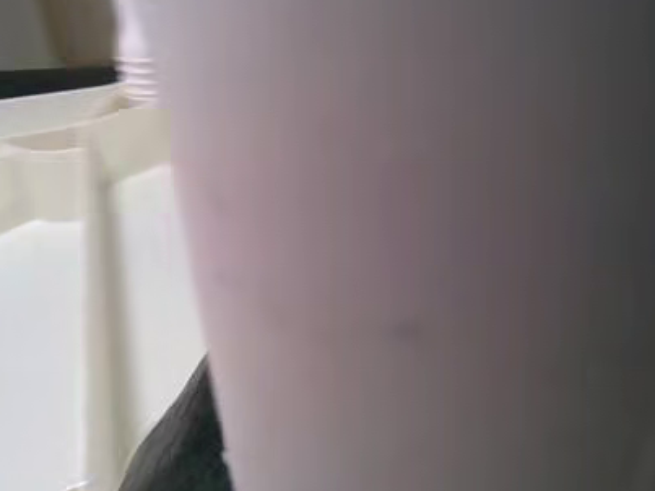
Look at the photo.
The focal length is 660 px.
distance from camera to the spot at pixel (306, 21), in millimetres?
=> roughly 58 millimeters
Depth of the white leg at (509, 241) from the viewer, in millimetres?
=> roughly 51 millimeters
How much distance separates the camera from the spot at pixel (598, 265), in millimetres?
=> roughly 50 millimeters
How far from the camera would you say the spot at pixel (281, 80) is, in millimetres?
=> roughly 62 millimeters
